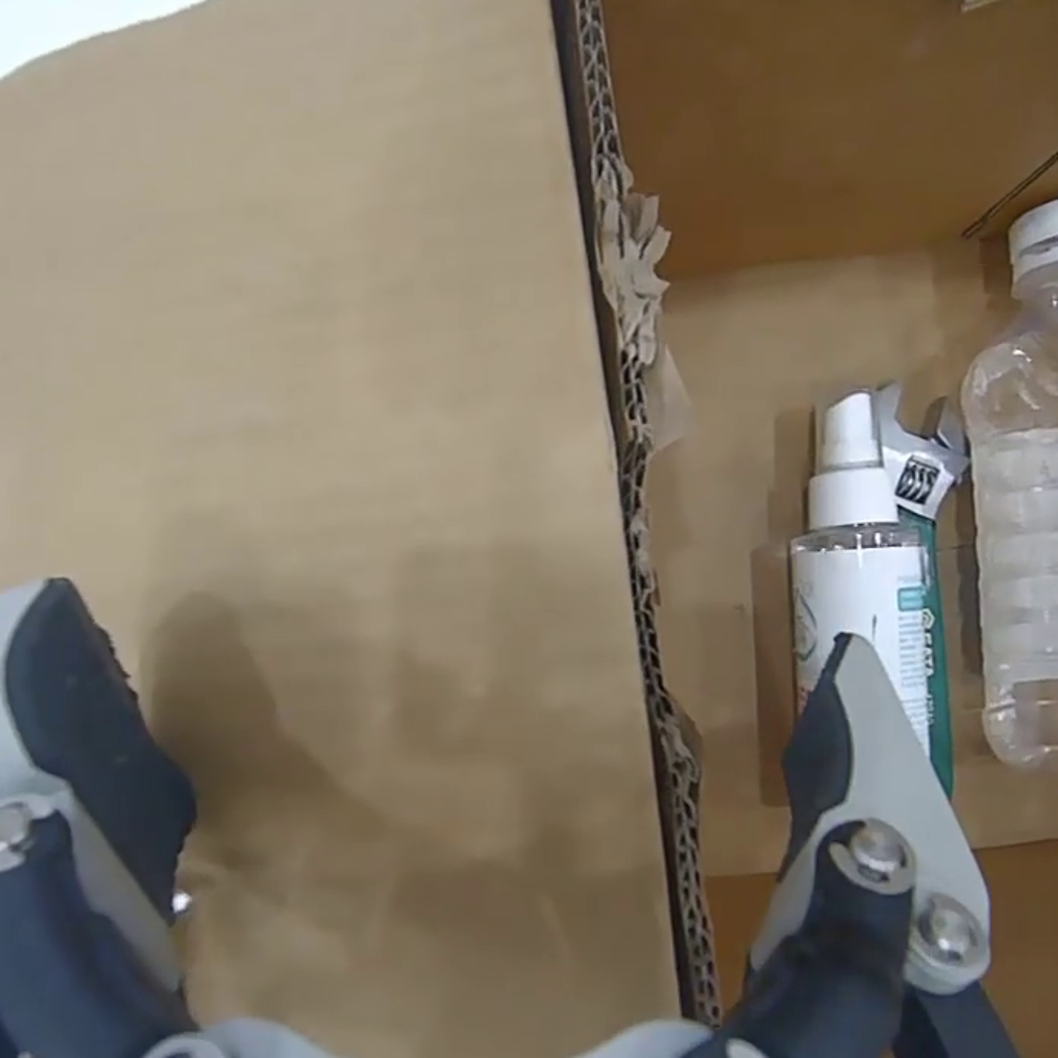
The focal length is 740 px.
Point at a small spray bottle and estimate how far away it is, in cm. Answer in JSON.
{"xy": [860, 561], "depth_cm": 22.2}
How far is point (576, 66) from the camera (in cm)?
12.3
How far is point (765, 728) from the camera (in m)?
0.260
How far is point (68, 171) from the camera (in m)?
0.136
